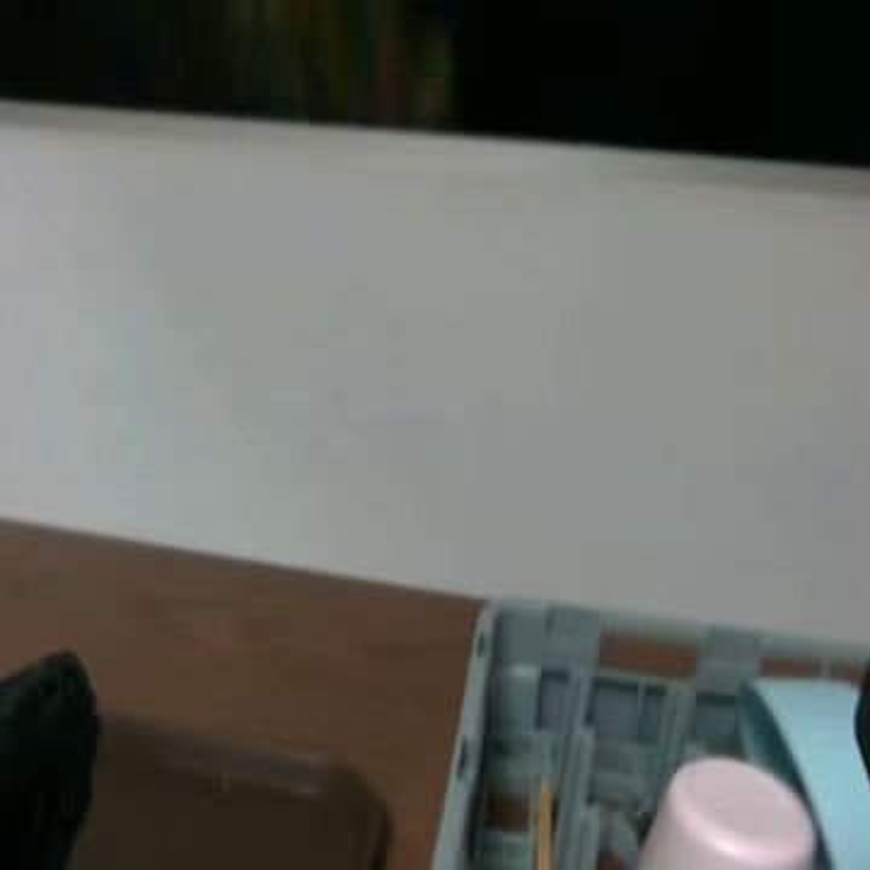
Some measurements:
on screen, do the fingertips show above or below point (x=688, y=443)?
In the picture, the fingertips are below point (x=688, y=443).
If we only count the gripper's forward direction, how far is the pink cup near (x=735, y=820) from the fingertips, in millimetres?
Roughly 143 millimetres ahead of the tips.
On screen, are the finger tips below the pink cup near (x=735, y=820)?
No.
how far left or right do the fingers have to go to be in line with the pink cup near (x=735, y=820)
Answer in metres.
0.108 metres to the right, roughly.
